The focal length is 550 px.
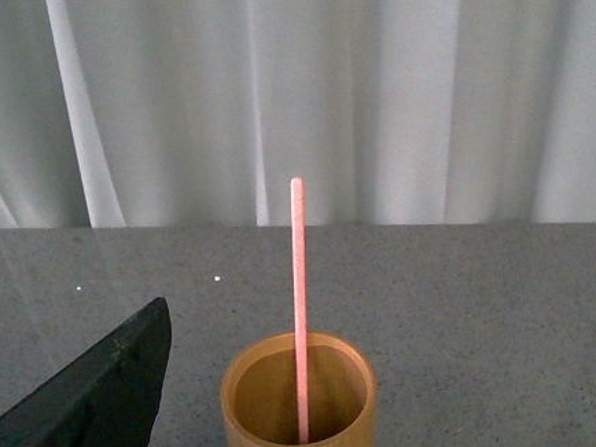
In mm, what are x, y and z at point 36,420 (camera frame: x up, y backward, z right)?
(-25, -73, -33)

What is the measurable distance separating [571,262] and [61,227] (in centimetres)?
59.8

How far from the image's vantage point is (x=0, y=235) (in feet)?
2.204

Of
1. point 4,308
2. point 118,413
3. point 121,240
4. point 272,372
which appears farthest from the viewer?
point 121,240

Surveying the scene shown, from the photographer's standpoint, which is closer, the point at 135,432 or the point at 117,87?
the point at 135,432

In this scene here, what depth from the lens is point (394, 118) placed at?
0.587 metres

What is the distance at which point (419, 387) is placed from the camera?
0.451m

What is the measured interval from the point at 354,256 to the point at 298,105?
6.91 inches

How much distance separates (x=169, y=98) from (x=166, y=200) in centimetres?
12.7

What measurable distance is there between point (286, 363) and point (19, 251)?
17.58 inches

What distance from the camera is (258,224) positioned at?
676mm

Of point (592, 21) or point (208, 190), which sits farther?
point (208, 190)

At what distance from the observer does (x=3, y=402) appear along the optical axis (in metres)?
0.469

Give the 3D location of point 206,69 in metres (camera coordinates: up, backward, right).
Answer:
(0.168, -0.597, -0.099)

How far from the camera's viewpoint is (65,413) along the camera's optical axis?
0.242 feet

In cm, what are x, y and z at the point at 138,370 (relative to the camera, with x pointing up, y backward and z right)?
(-2.3, -8.9, -2.5)

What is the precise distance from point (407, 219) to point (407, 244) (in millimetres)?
48

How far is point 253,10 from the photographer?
1.675 feet

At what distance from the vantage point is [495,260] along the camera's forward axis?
0.583 metres

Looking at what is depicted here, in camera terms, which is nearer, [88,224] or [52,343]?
[52,343]

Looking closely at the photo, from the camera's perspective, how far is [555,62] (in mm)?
550

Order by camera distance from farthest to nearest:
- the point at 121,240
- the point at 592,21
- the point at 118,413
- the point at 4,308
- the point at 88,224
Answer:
the point at 88,224, the point at 121,240, the point at 4,308, the point at 592,21, the point at 118,413

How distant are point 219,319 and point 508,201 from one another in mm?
373
